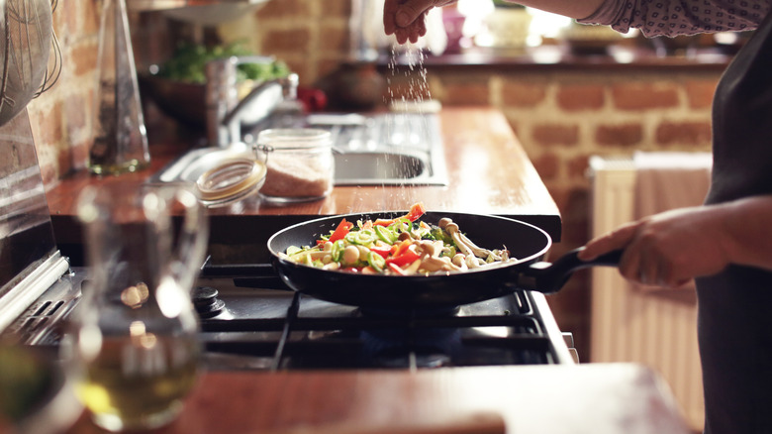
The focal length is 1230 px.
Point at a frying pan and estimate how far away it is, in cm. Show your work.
Pixel: (443, 282)
Endpoints: (274, 268), (616, 262)
Apparent size = √((616 − 274)² + (268 − 262)²) = 342 px
Physical size ≈ 33.2 cm
Distance from the camera = focal length × physical size ÷ apparent size = 1230 × 33.2 ÷ 342 = 119.4 cm
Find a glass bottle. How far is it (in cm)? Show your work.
Pixel: (136, 307)
Endpoints: (128, 428), (144, 192)
Apparent size = √((144 − 128)² + (428 − 192)²) = 237 px
Physical size ≈ 18.4 cm
Distance from the camera = focal length × physical size ÷ apparent size = 1230 × 18.4 ÷ 237 = 95.5 cm
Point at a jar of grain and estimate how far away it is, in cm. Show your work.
Pixel: (296, 163)
Endpoints: (281, 129), (312, 199)
Apparent size = √((312 − 281)² + (199 − 129)²) = 77 px
Physical size ≈ 10.1 cm
Distance from the camera = focal length × physical size ÷ apparent size = 1230 × 10.1 ÷ 77 = 161.3 cm
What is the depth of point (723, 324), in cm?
128.7
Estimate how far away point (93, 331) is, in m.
0.951
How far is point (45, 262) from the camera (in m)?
1.360
